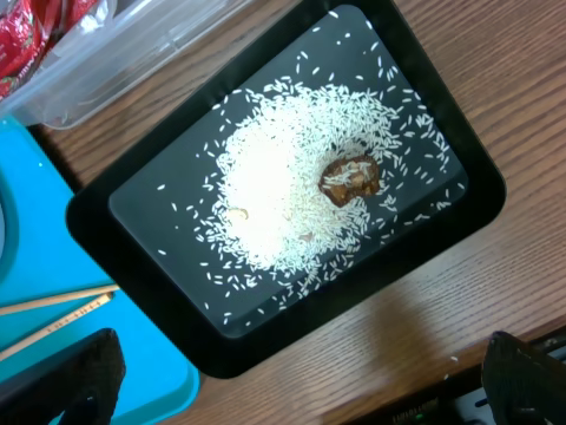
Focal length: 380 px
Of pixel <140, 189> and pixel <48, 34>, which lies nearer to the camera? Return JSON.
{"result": "pixel <48, 34>"}

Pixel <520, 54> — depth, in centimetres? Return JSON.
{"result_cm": 25}

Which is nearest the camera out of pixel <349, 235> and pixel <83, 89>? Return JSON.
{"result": "pixel <83, 89>"}

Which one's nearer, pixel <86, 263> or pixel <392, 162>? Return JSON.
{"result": "pixel <392, 162>"}

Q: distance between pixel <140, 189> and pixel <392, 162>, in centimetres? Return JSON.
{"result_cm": 20}

